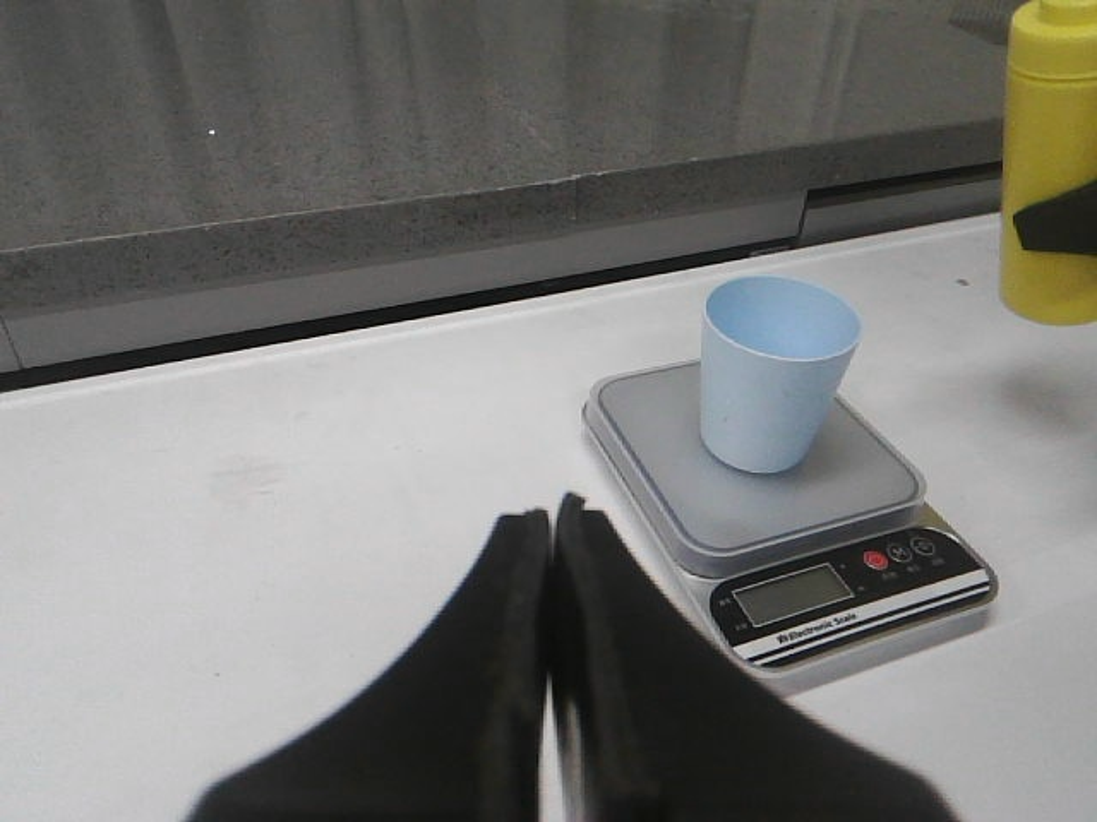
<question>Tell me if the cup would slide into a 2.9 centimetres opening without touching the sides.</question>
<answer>No.</answer>
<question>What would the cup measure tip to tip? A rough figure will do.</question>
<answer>10 centimetres.</answer>
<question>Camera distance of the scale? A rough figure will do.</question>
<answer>42 centimetres.</answer>
